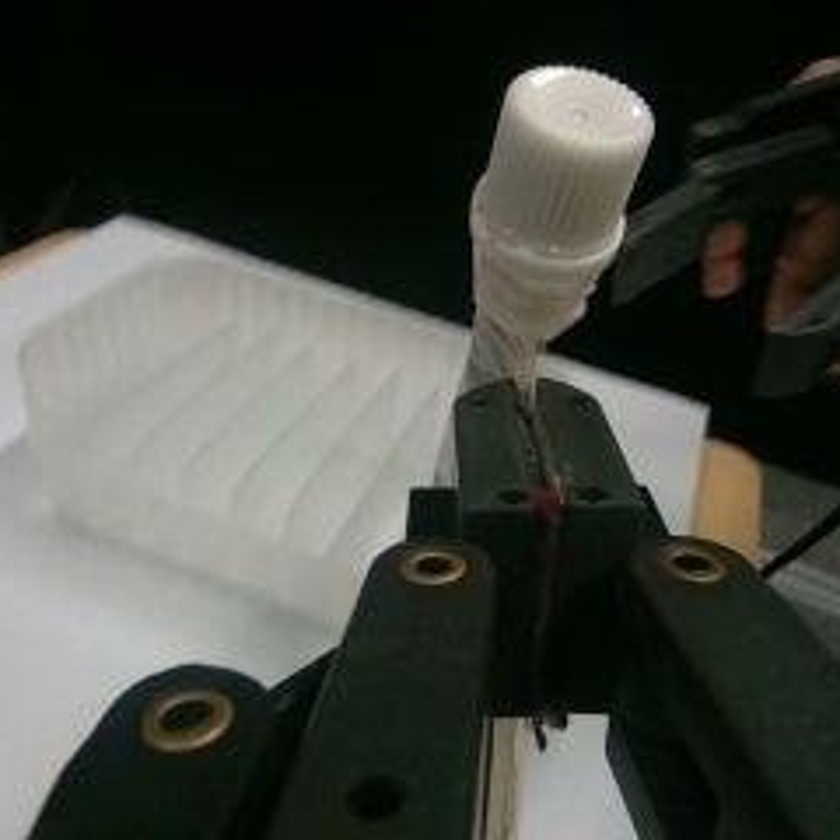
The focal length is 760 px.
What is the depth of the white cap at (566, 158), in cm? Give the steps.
Real size ≈ 2.2 cm
Opposite edges: (539, 256), (591, 71)
Apparent size = √((591 - 539)² + (256 - 71)²) = 192 px
Distance = focal length × real size / apparent size = 760 × 2.2 / 192 = 8.7 cm
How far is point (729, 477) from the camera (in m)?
0.511
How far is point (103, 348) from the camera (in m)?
0.373
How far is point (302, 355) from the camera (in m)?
0.418
